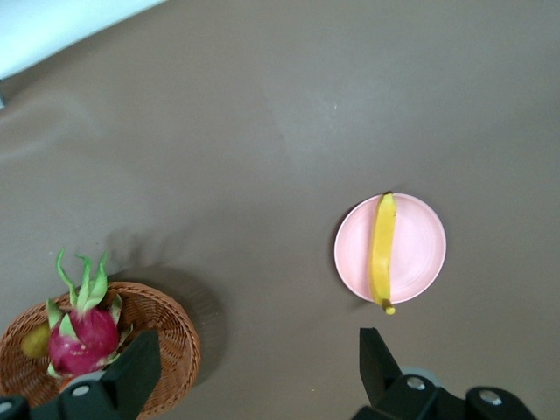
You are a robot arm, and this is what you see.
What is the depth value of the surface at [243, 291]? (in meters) 0.612 m
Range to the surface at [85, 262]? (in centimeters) 50.5 cm
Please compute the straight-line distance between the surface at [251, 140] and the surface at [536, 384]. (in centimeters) 71.9 cm
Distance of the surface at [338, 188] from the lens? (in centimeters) 59.4 cm
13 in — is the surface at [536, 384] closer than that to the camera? Nope
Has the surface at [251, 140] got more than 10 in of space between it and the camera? Yep
